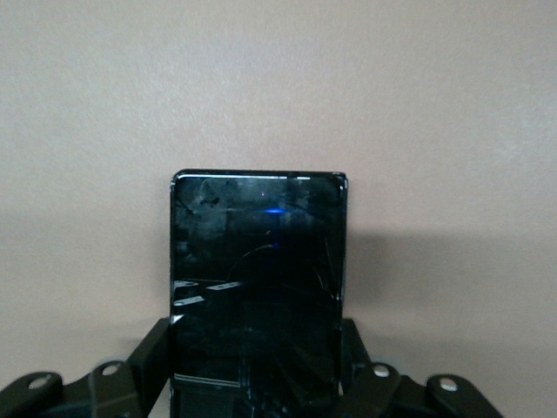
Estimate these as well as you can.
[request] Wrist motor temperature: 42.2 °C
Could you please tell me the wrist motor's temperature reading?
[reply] 42.2 °C
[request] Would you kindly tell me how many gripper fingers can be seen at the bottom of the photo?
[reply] Two gripper fingers
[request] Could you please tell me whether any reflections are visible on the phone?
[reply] Yes, there are reflections visible on the phone.
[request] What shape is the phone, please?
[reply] Rectangular with rounded corners
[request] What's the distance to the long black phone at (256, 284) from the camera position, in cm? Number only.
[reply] 12.9
